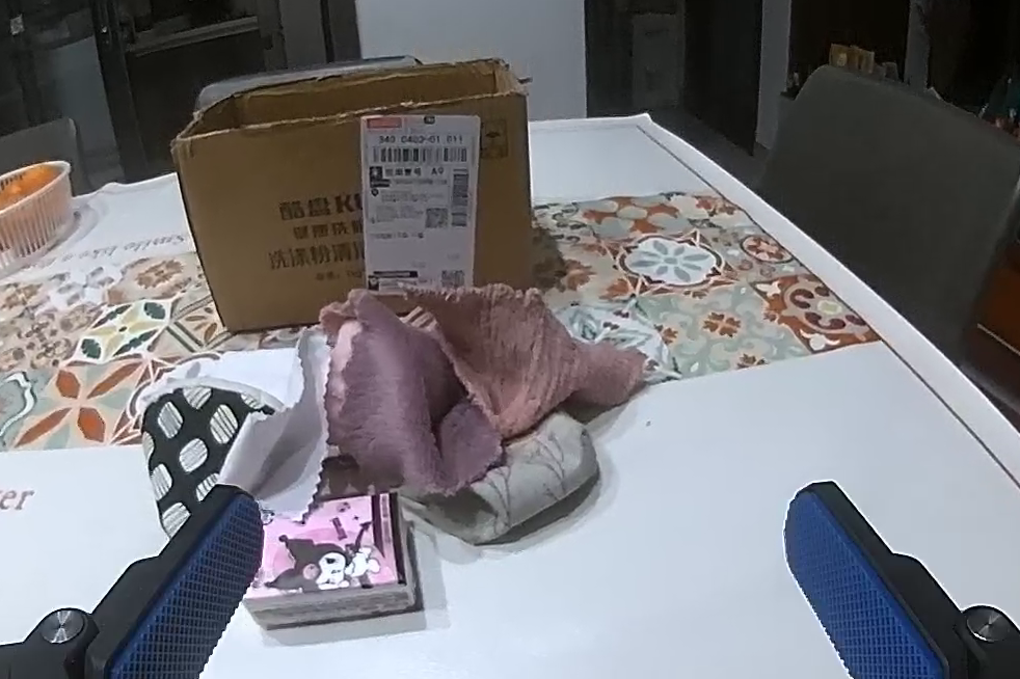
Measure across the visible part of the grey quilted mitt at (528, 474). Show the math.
True span: about 8.2 cm
Opposite edges: (436, 527), (589, 440)
Span in pixels = sqrt((589 - 436)^2 + (527 - 440)^2) = 176 px
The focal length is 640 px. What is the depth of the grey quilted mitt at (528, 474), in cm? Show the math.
Depth = focal length * true span / span in pixels = 640 * 8.2 / 176 = 29.8 cm
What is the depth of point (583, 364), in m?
0.327
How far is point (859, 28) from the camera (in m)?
2.361
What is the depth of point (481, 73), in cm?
50.0
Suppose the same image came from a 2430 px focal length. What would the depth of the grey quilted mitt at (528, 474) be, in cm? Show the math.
Depth = focal length * true span / span in pixels = 2430 * 8.2 / 176 = 113.2 cm
